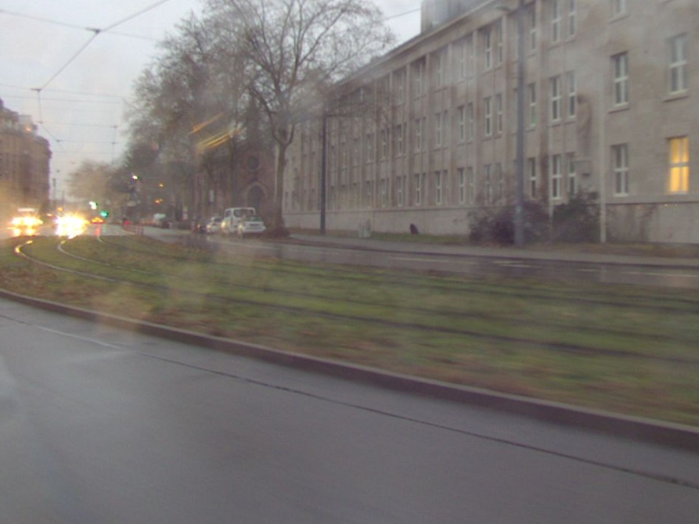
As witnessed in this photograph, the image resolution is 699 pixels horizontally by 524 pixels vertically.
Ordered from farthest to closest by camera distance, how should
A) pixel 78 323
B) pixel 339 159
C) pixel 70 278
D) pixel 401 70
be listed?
pixel 339 159, pixel 401 70, pixel 70 278, pixel 78 323

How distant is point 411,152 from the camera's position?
5081 cm

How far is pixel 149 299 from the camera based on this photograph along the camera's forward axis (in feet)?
43.4

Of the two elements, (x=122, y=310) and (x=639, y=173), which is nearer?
(x=122, y=310)

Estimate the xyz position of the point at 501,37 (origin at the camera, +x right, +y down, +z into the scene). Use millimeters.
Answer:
(7680, -11032, 38246)

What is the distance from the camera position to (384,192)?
2209 inches

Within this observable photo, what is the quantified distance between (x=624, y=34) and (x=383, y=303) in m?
21.4

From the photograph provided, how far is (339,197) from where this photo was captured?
219 ft

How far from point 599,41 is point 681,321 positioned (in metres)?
23.7

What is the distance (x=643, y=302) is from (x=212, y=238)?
52754 millimetres

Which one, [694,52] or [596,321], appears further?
[694,52]

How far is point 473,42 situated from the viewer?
135 ft

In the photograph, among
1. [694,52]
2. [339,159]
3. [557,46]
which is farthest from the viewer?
[339,159]

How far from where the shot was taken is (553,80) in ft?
115

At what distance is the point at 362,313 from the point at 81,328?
3.65 meters

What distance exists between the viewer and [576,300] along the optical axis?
12385 mm

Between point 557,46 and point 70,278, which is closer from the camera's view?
point 70,278

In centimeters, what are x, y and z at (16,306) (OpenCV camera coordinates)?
(-544, 68, 1336)

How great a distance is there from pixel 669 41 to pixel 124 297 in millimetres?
21928

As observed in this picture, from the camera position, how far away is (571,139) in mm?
33209

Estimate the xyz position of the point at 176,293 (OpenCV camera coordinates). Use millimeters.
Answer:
(-2942, 516, 13778)

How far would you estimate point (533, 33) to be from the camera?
36.4 metres

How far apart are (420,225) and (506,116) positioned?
40.0ft
